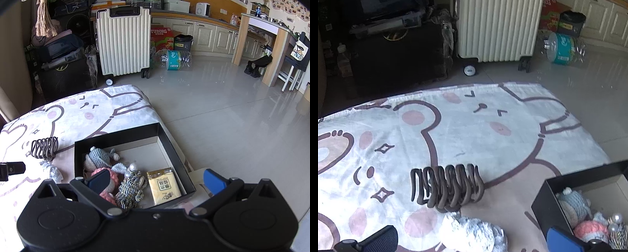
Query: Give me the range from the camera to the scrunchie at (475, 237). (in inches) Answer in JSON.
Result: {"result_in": 9.2}
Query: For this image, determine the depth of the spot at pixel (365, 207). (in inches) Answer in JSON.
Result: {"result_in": 11.6}
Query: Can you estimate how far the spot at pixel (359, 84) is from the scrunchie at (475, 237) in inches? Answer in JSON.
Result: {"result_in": 28.5}
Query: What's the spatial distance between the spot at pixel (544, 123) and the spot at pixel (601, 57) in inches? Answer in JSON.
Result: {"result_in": 53.4}
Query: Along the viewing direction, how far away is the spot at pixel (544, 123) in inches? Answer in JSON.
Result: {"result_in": 18.5}
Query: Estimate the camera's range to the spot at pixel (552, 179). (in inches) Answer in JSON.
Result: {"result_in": 10.8}
